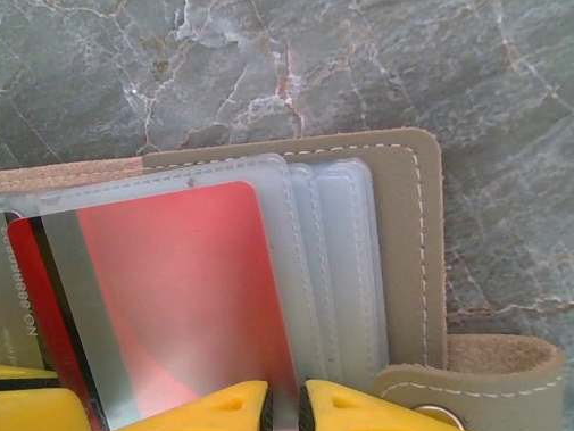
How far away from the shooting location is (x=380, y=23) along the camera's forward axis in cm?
8.0

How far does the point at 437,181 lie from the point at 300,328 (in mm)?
37

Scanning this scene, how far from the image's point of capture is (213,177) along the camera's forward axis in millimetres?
82

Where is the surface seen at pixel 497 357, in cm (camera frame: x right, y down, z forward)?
(3.8, 2.5, 7.8)

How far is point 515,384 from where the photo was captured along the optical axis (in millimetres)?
68

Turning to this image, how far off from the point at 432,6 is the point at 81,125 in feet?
0.250

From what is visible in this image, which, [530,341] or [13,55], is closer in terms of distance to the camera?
[530,341]

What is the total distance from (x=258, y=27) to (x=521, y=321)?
0.246 ft

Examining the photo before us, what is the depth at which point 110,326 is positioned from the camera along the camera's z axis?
0.305ft

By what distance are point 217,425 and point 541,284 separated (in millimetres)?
63

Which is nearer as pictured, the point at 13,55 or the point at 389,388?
the point at 389,388

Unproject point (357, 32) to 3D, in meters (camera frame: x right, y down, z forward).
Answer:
(0.013, -0.033, 0.081)

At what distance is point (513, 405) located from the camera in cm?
6.8

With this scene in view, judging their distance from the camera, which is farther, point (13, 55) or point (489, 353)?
point (13, 55)

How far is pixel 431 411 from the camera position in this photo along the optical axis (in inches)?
2.82

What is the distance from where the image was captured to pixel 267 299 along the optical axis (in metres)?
0.084

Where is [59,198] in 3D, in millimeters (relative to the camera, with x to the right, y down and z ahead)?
(-46, -3, 90)

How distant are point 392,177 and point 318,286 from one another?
0.024m

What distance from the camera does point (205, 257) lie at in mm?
85

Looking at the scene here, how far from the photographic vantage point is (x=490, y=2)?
0.075 metres
